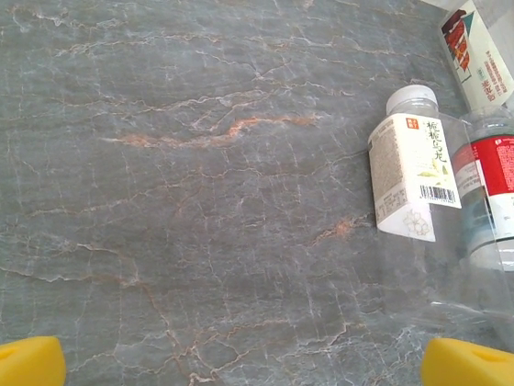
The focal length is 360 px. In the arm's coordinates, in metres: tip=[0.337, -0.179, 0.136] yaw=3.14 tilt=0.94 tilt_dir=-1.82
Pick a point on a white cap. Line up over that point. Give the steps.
White cap: at (417, 91)
Going straight down, the gripper lands at: (175, 377)
Error right in the picture ~ 0.178 m
Error up in the picture ~ 0.216 m
Picture right, in the arm's axes = (cos(yaw), sin(yaw)) = (cos(3.14), sin(3.14)) = (-1.000, 0.002)
Picture up, in the arm's axes = (-sin(yaw), cos(yaw)) = (-0.002, -1.000)
Move = error right * picture right + error up * picture up = 0.178 * (-1.000, 0.002) + 0.216 * (-0.002, -1.000) = (-0.178, -0.216) m
New position = tip + move = (0.337, -0.179) + (-0.178, -0.216) = (0.159, -0.395) m
Length of the move = sqrt((-0.178)**2 + (-0.216)**2) = 0.280 m
Lined up before the move (within 0.02 m)? 0.280 >= 0.02, so no
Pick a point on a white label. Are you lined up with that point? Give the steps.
White label: at (487, 83)
Going straight down, the gripper lands at: (175, 377)
Error right in the picture ~ 0.276 m
Error up in the picture ~ 0.259 m
Picture right, in the arm's axes = (cos(yaw), sin(yaw)) = (cos(3.14), sin(3.14)) = (-1.000, 0.002)
Picture up, in the arm's axes = (-sin(yaw), cos(yaw)) = (-0.002, -1.000)
Move = error right * picture right + error up * picture up = 0.276 * (-1.000, 0.002) + 0.259 * (-0.002, -1.000) = (-0.277, -0.258) m
New position = tip + move = (0.337, -0.179) + (-0.277, -0.258) = (0.060, -0.437) m
Length of the move = sqrt((-0.277)**2 + (-0.258)**2) = 0.379 m
Lined up (within 0.02 m)? 0.379 >= 0.02, so no
